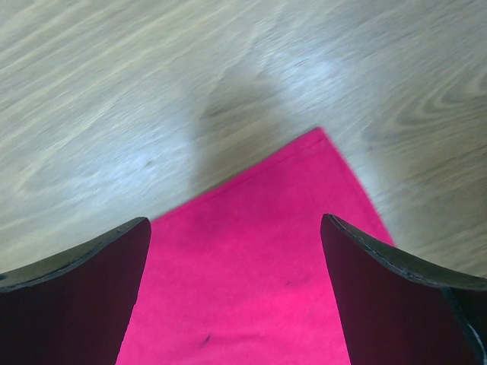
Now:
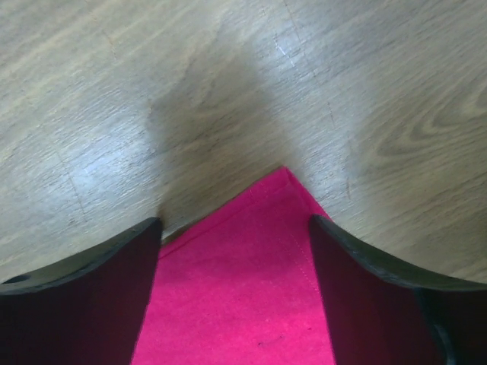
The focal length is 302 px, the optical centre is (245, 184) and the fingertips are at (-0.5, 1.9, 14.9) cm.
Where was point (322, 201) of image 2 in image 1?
[347, 159]
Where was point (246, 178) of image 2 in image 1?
[285, 137]
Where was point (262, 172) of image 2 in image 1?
[299, 132]
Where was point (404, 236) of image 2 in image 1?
[416, 196]
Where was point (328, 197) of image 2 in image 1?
[353, 155]
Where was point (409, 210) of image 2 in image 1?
[421, 172]
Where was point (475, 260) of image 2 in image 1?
[478, 223]
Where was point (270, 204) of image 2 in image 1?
[305, 157]
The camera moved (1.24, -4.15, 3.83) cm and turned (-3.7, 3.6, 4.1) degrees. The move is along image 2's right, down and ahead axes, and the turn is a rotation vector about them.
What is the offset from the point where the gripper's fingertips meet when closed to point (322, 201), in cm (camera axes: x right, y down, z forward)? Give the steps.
Match in image 1: (347, 159)
Lens distortion: small
Without the rotation = (347, 159) rotated by (3.7, -3.6, -4.1) degrees = (324, 133)
Parallax in y = 133 - 201 = -68 px
Pixels from centre = 133 - 184 = -51 px
Depth = (focal length * move down - pixels from centre * move ahead) / parallax = (302 * (-4.15) - (-51) * 3.83) / (-68) = (-1253.3 - (-195.33)) / (-68) = -1057.97 / (-68) = 15.6 cm
Right of the camera = (x - centre x) * depth / focal length = (322 - 245) * 15.6 / 302 = 4.0 cm
Down from the camera = (y - centre y) * depth / focal length = (201 - 184) * 15.6 / 302 = 0.9 cm
Offset = (right, down, depth) - fingertips = (4.0, 0.9, 15.6) - (-0.5, 1.9, 14.9) = (4.5, -1.0, 0.7) cm
Between the fingers? maybe
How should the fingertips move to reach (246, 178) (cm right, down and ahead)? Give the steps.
Match in image 1: (285, 137)
Lens distortion: small
Without the rotation = (285, 137) rotated by (3.7, -3.6, -4.1) degrees = (262, 115)
Parallax in y = 115 - 178 = -63 px
Pixels from centre = 115 - 184 = -69 px
Depth = (focal length * move down - pixels from centre * move ahead) / parallax = (302 * (-4.15) - (-69) * 3.83) / (-63) = (-1253.3 - (-264.27)) / (-63) = -989.03 / (-63) = 15.7 cm
Right of the camera = (x - centre x) * depth / focal length = (246 - 245) * 15.7 / 302 = 0.1 cm
Down from the camera = (y - centre y) * depth / focal length = (178 - 184) * 15.7 / 302 = -0.3 cm
Offset = (right, down, depth) - fingertips = (0.1, -0.3, 15.7) - (-0.5, 1.9, 14.9) = (0.6, -2.2, 0.8) cm
Between the fingers? no
